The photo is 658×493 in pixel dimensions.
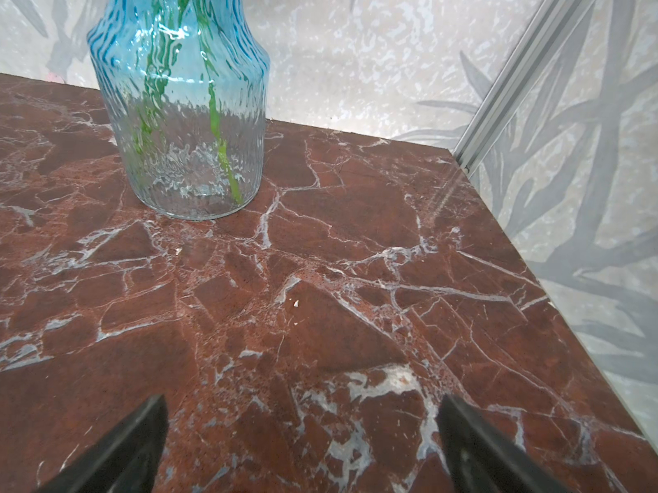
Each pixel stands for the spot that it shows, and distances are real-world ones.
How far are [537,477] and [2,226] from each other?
1.056 ft

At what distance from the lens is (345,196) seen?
0.316m

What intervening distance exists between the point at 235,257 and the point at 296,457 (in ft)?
0.452

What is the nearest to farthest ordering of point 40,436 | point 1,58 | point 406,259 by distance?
point 40,436, point 406,259, point 1,58

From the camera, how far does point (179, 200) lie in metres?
0.228

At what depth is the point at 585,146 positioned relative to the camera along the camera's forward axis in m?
0.349

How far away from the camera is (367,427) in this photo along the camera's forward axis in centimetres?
17.1

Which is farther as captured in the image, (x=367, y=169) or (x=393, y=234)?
(x=367, y=169)

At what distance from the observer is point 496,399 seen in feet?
0.679

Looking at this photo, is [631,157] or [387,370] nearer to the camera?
[387,370]

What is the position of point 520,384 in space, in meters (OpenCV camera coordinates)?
(0.140, 0.095, 0.220)

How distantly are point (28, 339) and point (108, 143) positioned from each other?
0.207 meters

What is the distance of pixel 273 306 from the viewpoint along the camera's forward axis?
20.6 centimetres

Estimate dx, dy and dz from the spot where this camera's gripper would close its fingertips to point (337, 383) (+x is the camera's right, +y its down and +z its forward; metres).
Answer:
(0.013, 0.033, 0.088)

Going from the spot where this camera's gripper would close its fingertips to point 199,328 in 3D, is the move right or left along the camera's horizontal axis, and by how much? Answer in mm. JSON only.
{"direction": "left", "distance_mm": 79}

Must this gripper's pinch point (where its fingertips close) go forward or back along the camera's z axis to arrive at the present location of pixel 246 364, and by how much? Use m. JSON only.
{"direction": "forward", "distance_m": 0.080}

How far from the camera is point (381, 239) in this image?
11.21 inches

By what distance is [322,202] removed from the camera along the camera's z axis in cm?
29.9

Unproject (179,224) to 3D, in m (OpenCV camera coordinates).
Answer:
(-0.130, -0.017, 0.230)

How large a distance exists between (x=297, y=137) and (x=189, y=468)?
1.117 feet

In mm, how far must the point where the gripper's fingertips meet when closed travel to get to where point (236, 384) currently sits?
90

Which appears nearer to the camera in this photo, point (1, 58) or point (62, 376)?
point (62, 376)

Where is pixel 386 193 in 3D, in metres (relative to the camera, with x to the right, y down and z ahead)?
(0.066, -0.059, 0.340)

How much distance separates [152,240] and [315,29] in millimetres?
318

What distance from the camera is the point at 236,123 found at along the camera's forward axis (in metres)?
0.196

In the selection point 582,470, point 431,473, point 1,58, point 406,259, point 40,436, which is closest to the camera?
point 40,436
